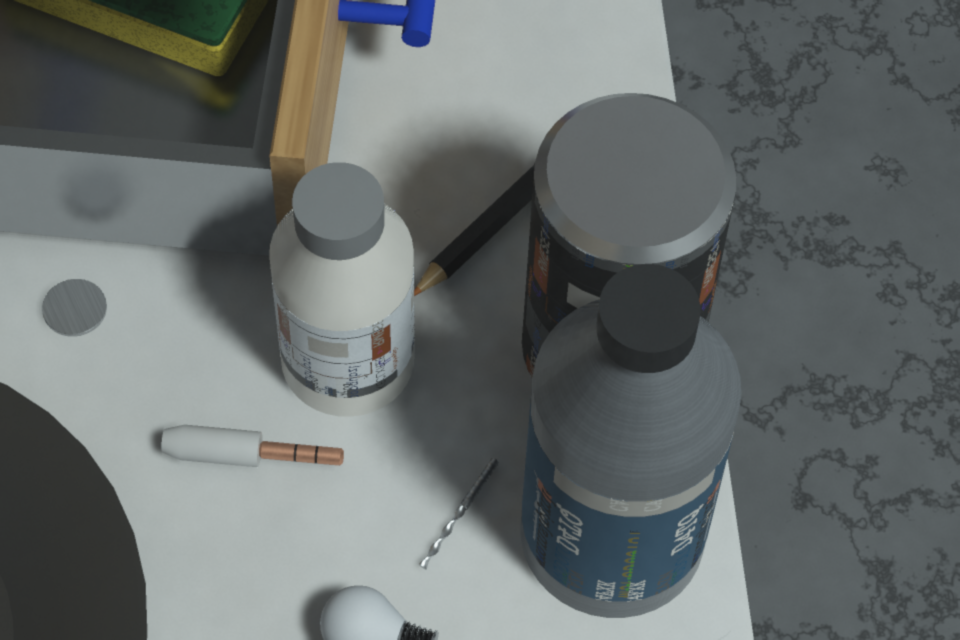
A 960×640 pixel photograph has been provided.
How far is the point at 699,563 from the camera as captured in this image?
83.7 centimetres

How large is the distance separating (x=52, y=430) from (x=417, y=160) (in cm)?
17.9

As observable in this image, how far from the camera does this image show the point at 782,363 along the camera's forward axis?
1644 mm

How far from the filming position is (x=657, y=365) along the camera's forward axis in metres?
0.706

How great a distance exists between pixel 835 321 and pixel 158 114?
835 millimetres

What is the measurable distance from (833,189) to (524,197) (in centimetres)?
84.4

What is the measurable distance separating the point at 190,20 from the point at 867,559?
808 mm

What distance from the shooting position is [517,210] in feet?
2.966

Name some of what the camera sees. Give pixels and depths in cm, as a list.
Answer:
- bottle (343,293): 79.6 cm

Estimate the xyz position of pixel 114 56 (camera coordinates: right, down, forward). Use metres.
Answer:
(-0.142, -0.102, 0.929)

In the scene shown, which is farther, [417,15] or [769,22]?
[769,22]

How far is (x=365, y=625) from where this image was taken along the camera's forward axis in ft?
2.631

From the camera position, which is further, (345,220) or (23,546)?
(23,546)

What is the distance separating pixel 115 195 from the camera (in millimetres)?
863

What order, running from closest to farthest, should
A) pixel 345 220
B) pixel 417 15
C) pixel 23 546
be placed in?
pixel 345 220, pixel 23 546, pixel 417 15

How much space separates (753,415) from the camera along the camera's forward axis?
1624mm

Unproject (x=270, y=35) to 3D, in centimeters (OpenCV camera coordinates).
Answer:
(-8.2, -11.1, 93.5)

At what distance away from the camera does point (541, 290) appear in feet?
2.663
